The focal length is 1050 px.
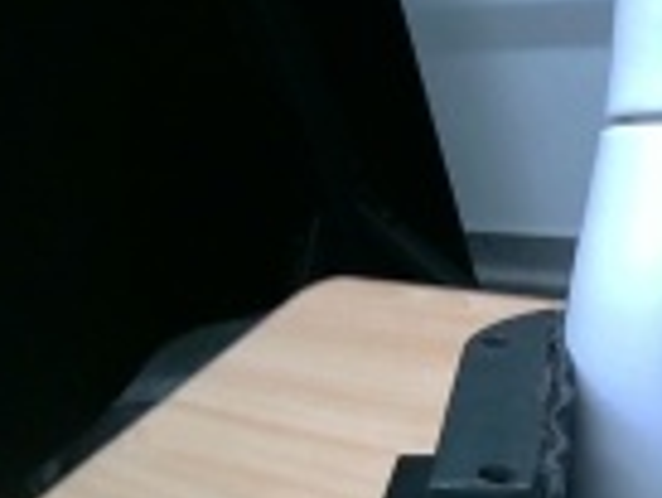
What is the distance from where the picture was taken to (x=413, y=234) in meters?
1.661

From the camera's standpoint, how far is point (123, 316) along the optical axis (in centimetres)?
160.5

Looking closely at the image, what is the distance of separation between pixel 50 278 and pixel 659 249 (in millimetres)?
1484

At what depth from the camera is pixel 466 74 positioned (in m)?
1.776

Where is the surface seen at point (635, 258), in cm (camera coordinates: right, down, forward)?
(2.6, 0.1, 8.8)

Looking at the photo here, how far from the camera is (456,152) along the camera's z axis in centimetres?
186.9

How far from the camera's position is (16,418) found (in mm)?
1498

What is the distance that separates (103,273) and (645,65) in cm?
151.8

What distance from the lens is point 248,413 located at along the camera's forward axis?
0.584m

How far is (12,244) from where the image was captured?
1.477 meters

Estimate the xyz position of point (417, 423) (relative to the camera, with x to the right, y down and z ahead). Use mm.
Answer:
(43, 86, 520)

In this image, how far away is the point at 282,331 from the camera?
0.660 metres

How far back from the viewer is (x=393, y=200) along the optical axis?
5.537 ft

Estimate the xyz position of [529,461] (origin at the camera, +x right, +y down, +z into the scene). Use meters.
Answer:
(0.014, 0.015, 0.074)

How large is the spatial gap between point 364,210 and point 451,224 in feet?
0.529
